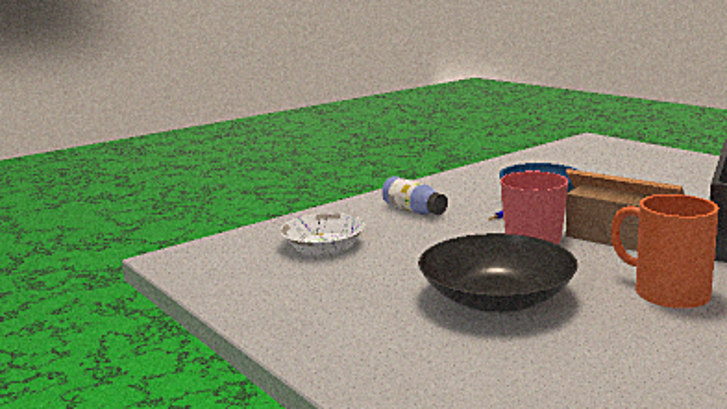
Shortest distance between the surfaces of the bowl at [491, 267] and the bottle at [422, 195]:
16.7 centimetres
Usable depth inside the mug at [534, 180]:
7.4 centimetres
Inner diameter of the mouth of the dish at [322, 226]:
10.5 centimetres
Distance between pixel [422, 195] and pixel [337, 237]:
14.1 centimetres
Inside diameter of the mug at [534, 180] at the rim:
8.1 centimetres
